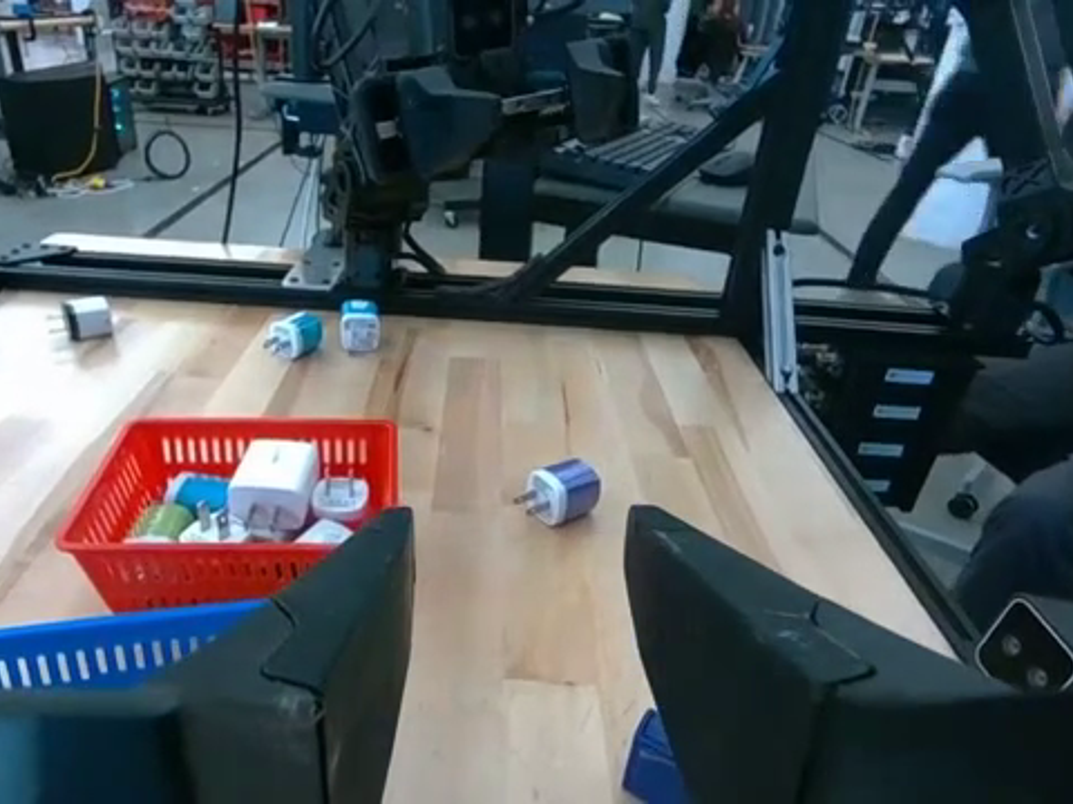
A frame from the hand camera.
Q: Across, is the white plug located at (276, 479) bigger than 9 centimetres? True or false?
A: False
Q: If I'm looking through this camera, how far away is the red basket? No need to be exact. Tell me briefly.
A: The red basket sits 34 centimetres from the camera.
